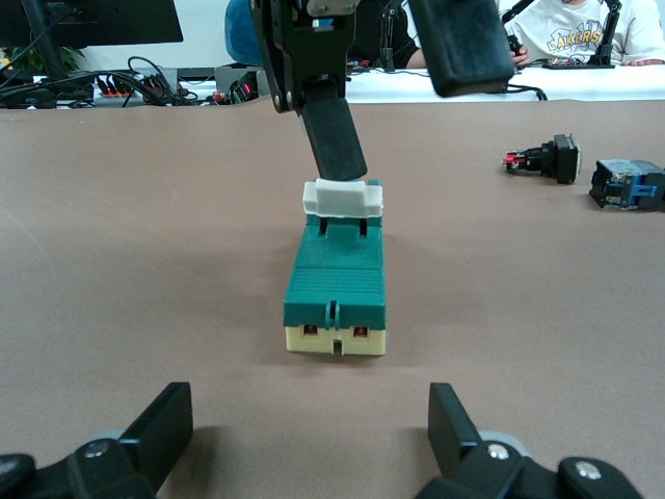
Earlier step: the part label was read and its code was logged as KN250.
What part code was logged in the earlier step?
The logged part code was KN250.
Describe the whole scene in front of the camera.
A teal, white and cream plastic part stands on a brown tabletop, with a black robot arm reaching down to it from above. Two small dark components lie on the right side of the table, and black gripper fingers show at the bottom corners. In the background are cables, a monitor and a person in a white shirt at a white table.
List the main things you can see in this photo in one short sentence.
I can see a teal, white and cream plastic part, two small dark components, black robot arms and grippers, a brown tabletop, cables, a monitor and a person in a white shirt.
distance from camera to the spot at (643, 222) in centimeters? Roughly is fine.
about 29 cm
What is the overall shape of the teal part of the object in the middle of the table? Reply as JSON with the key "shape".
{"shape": "rectangular block"}
